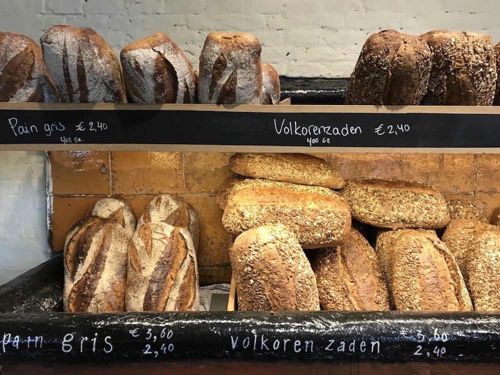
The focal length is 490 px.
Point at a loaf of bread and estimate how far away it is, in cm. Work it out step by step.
Location: (290, 213)
Endpoints: (226, 205), (350, 222)
Span in pixels = sqrt((350 - 226)**2 + (222 - 205)**2) = 125 px
Physical span ~ 25.6 cm
Depth = focal length * physical span / span in pixels = 490 * 25.6 / 125 = 100.4 cm
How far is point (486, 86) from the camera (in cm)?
93.4
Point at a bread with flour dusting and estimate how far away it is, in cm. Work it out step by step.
Location: (83, 66)
Endpoints: (47, 30), (126, 102)
Span in pixels = sqrt((126 - 47)**2 + (102 - 30)**2) = 107 px
Physical span ~ 18.8 cm
Depth = focal length * physical span / span in pixels = 490 * 18.8 / 107 = 86.1 cm
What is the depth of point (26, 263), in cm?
130.1
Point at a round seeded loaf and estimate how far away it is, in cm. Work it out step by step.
Location: (395, 203)
Endpoints: (342, 194), (448, 212)
Span in pixels = sqrt((448 - 342)**2 + (212 - 194)**2) = 108 px
Physical span ~ 24.1 cm
Depth = focal length * physical span / span in pixels = 490 * 24.1 / 108 = 109.3 cm
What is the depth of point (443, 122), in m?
0.914
